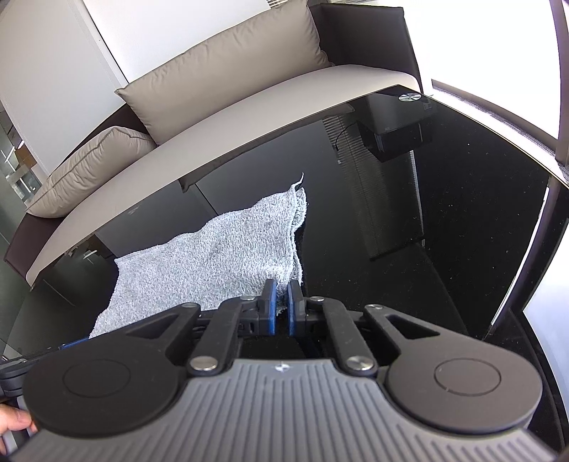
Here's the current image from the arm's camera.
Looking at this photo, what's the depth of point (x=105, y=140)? around 963 millimetres
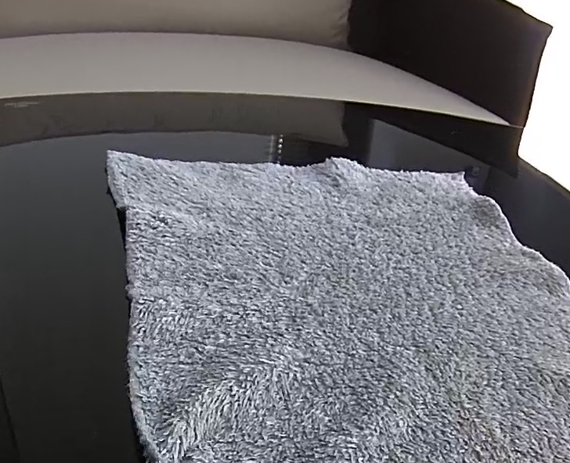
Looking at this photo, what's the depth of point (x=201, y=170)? around 390 millimetres
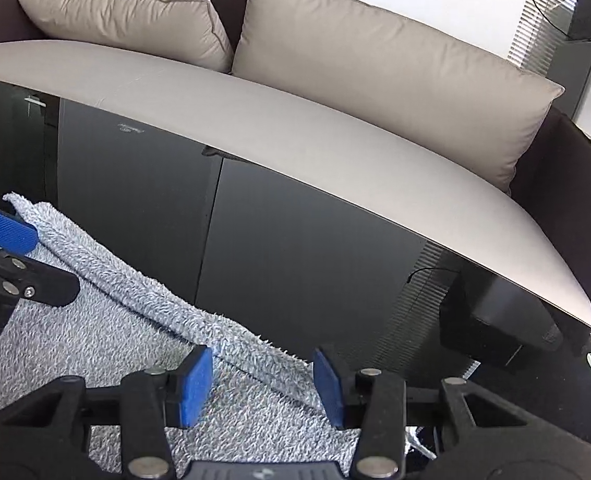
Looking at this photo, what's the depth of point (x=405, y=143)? around 927 millimetres
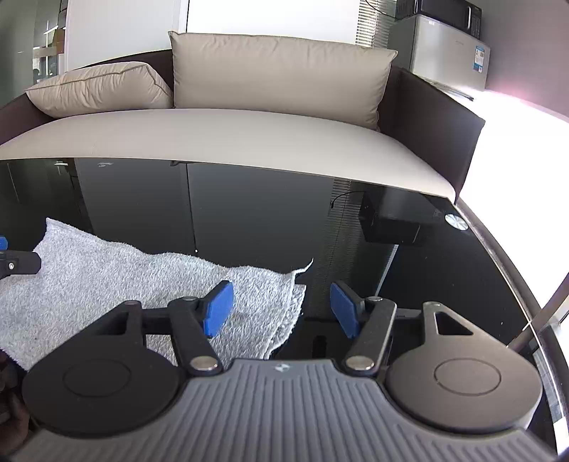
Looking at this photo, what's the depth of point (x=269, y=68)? around 899 millimetres
